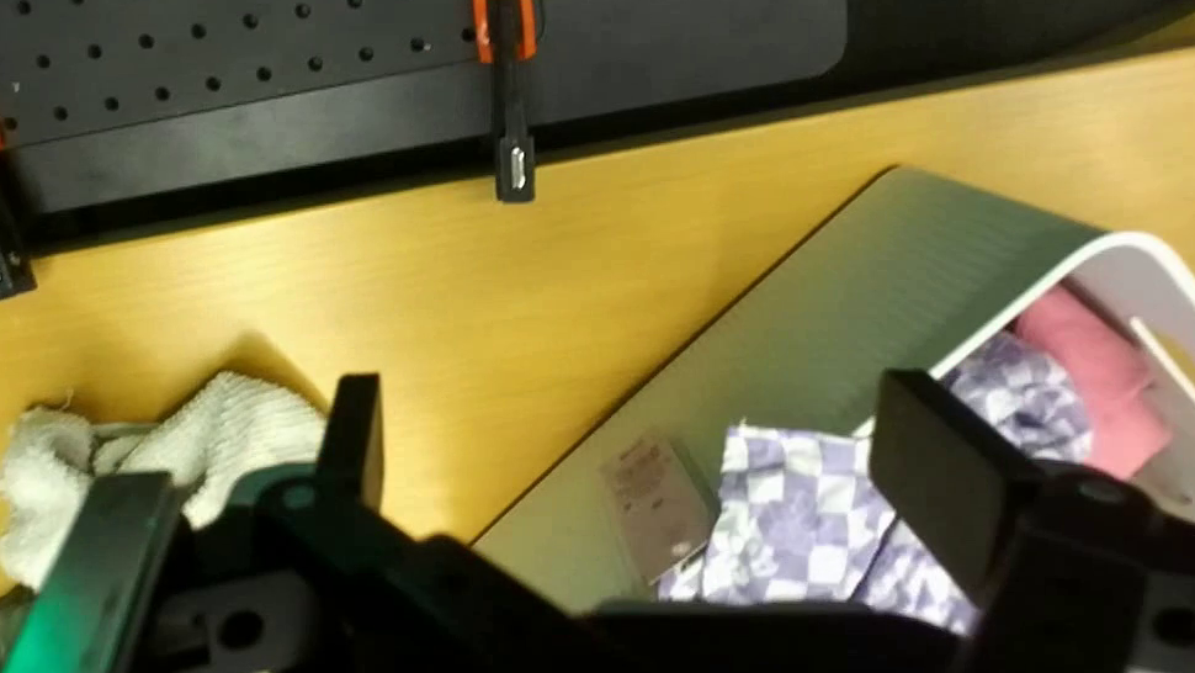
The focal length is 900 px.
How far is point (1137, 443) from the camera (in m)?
0.453
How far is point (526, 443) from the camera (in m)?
0.536
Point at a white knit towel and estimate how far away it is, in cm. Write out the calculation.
Location: (245, 428)
Opposite edges: (12, 508), (299, 398)
Apparent span = sqrt((299 - 12)^2 + (508 - 398)^2) = 307 px
Real span ≈ 15.3 cm
Depth = focal length * real span / apparent span = 900 * 15.3 / 307 = 44.9 cm
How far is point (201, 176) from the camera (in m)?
0.464
